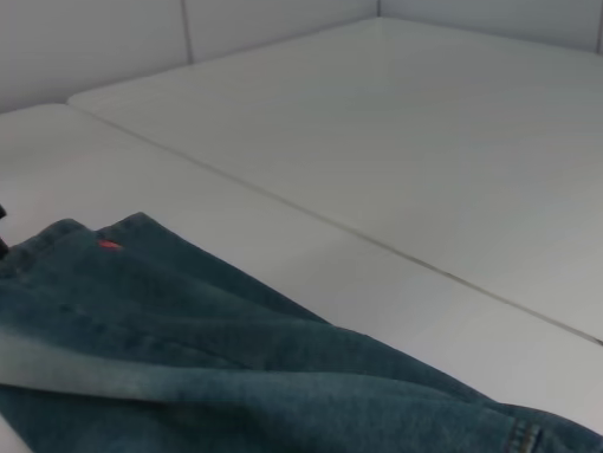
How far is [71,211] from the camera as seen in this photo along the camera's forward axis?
0.616m

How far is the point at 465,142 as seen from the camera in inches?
28.27

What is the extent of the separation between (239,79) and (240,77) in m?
0.012

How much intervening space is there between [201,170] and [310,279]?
0.223m

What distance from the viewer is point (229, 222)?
587mm

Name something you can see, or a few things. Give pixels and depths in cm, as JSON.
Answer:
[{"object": "shorts", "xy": [238, 375], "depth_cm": 33.5}]

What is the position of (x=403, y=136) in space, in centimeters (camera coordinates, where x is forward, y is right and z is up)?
(74.1, 10.6, 9.4)

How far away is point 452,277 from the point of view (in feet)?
1.640

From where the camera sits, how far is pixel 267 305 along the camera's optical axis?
461mm

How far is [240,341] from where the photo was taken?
0.408 m

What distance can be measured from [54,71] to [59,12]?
0.230ft

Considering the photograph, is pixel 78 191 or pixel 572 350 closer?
pixel 572 350

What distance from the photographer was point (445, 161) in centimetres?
68.0

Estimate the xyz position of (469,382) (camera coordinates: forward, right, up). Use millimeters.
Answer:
(403, 95, -88)

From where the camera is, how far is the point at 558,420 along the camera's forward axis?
0.323m

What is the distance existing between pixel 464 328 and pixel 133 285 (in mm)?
219

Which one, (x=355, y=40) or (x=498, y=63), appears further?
(x=355, y=40)

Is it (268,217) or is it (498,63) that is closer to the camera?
(268,217)
